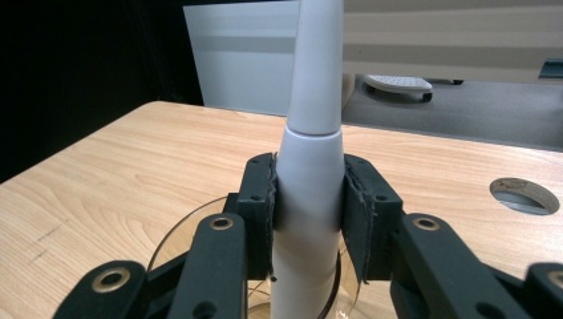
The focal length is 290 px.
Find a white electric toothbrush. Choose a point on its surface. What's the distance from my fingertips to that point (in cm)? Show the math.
Where the fingertips would meet: at (303, 176), depth ≈ 11.2 cm
White electric toothbrush: at (310, 168), depth ≈ 8.6 cm
Ahead = object depth - fingertip depth = 8.6 - 11.2 = -2.6 cm
Right of the fingertips ≈ 0.0 cm
Down from the fingertips ≈ -0.4 cm
Straight-line distance = √(ahead² + right² + down²) = √((-2.6)² + 0.0² + (-0.4)²) = 2.6 cm
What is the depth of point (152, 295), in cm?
6.2
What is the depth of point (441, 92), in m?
1.685
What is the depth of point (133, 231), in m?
0.268
